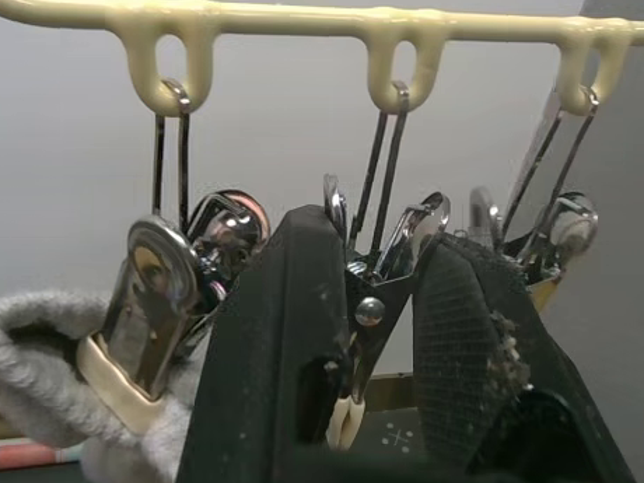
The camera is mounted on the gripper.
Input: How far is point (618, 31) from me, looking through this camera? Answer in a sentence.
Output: Point (618, 31) sits about 13 cm away.
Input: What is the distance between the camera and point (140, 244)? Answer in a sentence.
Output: I'd estimate 12 cm.
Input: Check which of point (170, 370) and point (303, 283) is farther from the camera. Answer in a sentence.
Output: Point (170, 370) is more distant.
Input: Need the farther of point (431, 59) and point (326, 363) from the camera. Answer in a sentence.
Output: That's point (431, 59).
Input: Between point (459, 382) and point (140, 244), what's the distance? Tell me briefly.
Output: approx 8 cm
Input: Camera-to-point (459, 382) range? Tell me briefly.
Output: 7 cm.
